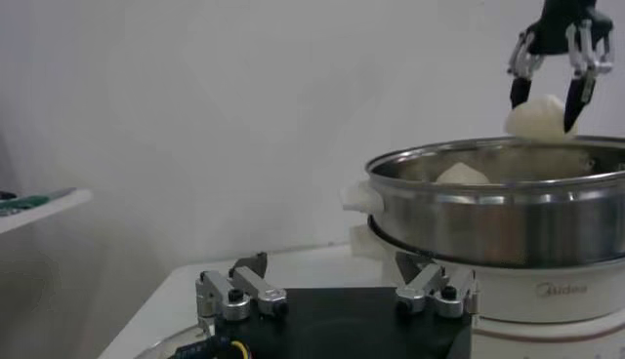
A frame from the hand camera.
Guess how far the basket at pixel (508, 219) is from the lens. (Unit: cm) The camera is 26 centimeters from the basket at pixel (508, 219).
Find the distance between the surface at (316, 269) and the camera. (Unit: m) Its depth is about 0.63 meters.
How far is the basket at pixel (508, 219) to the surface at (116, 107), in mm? Straight line: 729 millimeters.
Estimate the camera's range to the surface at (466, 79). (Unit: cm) Roughly 65 centimeters from the viewpoint.
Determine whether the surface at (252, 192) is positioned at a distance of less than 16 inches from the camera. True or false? false
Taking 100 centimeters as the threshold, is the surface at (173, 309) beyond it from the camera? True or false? false
